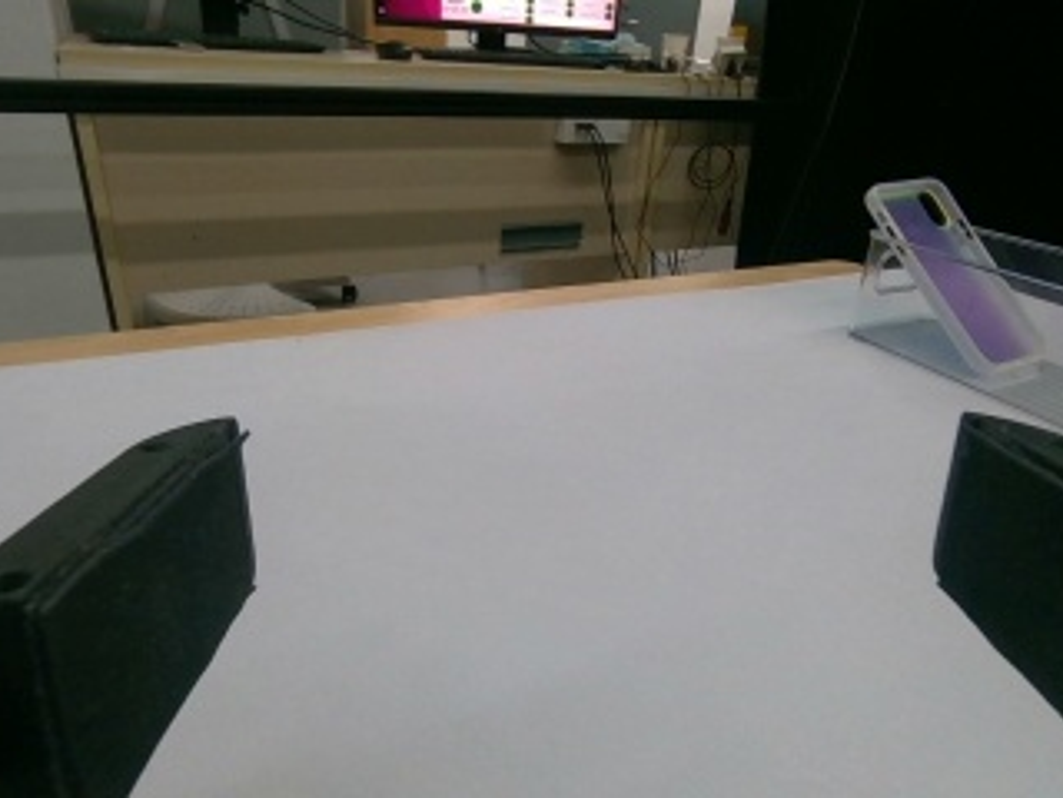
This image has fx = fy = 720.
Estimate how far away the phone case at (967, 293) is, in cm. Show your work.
Physical size ≈ 14.9 cm
Edge pixels: (896, 183), (1017, 371)
Apparent size = √((1017 − 896)² + (371 − 183)²) = 224 px
Depth = focal length × physical size / apparent size = 720 × 14.9 / 224 = 47.9 cm
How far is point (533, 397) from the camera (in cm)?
38.9
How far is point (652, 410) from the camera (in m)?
0.38
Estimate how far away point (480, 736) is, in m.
0.20
